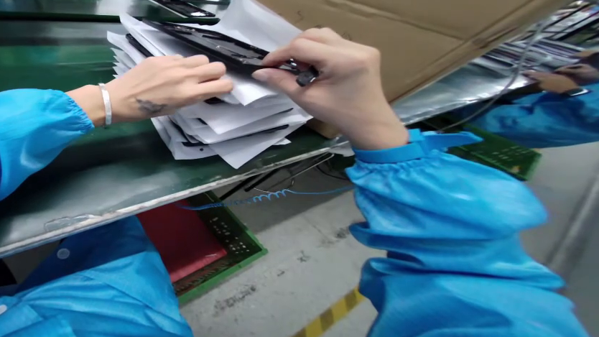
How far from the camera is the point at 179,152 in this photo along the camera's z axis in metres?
0.280

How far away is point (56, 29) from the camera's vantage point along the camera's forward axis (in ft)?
2.243

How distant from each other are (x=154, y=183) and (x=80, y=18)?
141.7 centimetres

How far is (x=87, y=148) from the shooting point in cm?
21.4

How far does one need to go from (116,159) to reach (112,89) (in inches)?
4.89

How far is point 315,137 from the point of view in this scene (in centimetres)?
51.1

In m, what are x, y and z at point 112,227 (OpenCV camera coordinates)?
(-0.283, 0.154, 0.334)

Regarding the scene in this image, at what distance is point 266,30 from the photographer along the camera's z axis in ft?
1.258

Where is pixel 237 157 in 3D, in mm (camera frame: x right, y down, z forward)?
(-66, -17, 336)

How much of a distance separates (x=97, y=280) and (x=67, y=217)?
180 mm

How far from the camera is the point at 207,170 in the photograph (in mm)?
303

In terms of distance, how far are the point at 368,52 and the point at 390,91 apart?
0.198 metres

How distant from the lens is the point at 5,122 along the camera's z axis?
0.067m

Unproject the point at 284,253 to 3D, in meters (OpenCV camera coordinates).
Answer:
(-0.056, 0.473, 1.175)

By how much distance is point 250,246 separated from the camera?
88.1 centimetres

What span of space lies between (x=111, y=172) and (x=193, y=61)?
18.2 cm

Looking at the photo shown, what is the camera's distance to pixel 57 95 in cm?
10.3
